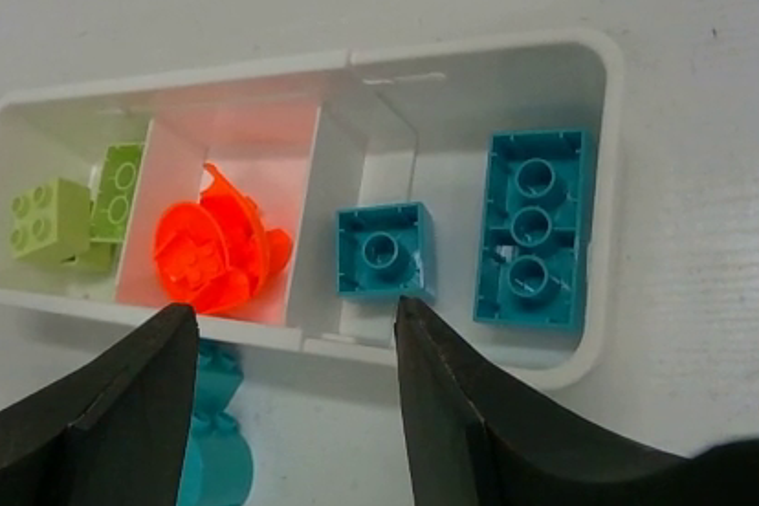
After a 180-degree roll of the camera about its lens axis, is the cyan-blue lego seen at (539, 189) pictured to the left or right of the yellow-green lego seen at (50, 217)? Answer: left
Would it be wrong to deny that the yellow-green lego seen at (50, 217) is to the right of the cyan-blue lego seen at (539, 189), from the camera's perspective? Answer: no
